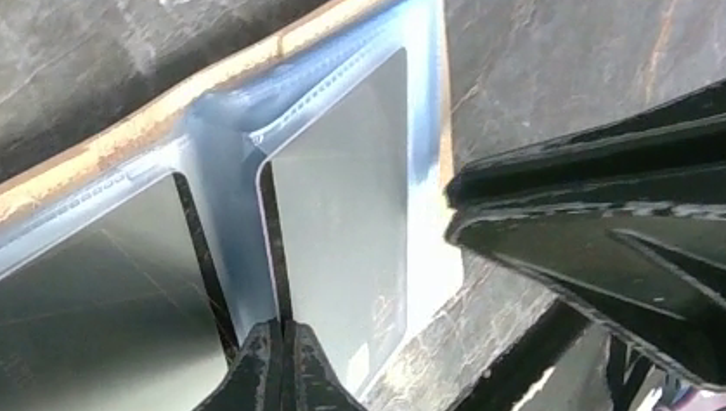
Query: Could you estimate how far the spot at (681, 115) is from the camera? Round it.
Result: 17 cm.
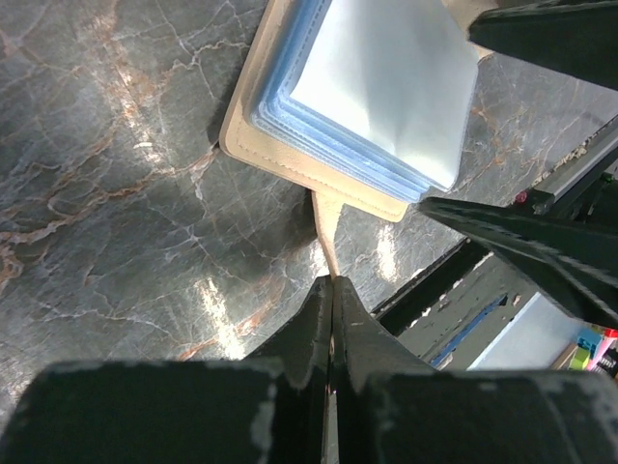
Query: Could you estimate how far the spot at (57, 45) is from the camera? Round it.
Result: 9 cm.
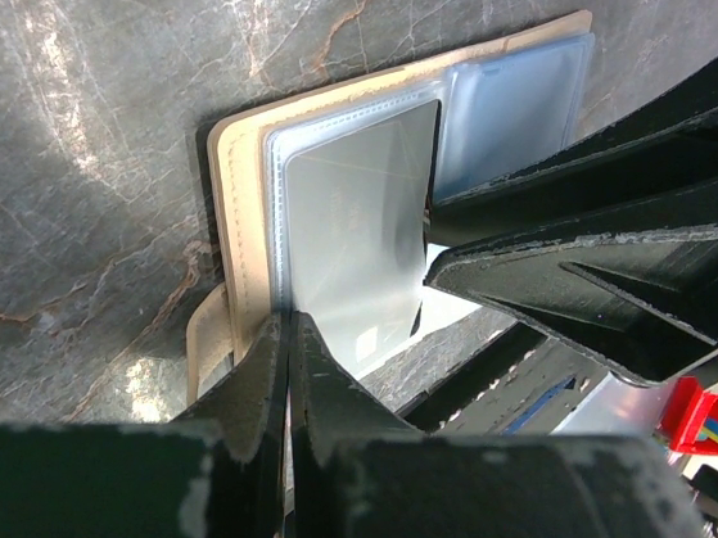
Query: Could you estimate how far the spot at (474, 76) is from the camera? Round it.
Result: 16 cm.
